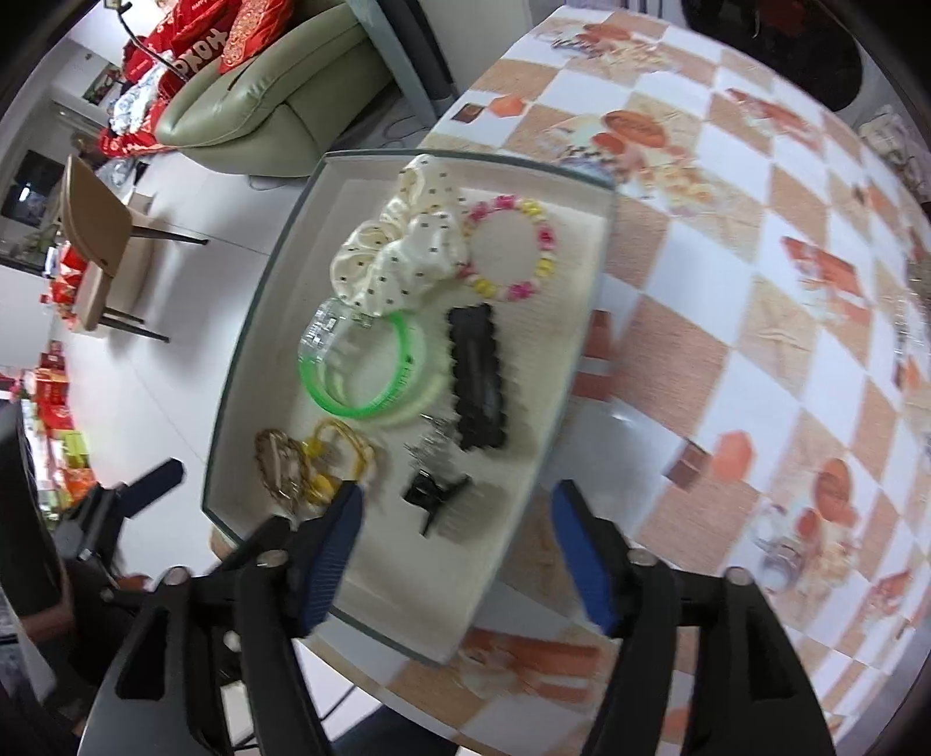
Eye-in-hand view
* **the black hair clip seen at (476, 368) grasp width:** 2.5 cm.
* **the black hair clip seen at (476, 368) len:** 7.8 cm.
* **the shallow cream tray seen at (412, 591) camera range:** 20.3 cm.
